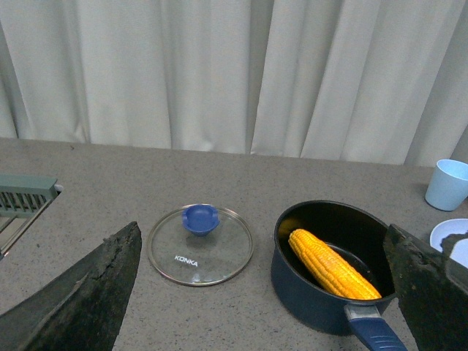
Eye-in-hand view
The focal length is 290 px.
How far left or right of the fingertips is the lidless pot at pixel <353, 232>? Right: 17.4 cm.
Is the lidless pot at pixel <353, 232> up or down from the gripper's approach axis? Down.
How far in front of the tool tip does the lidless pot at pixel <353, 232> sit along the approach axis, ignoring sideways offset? Approx. 26.6 cm.
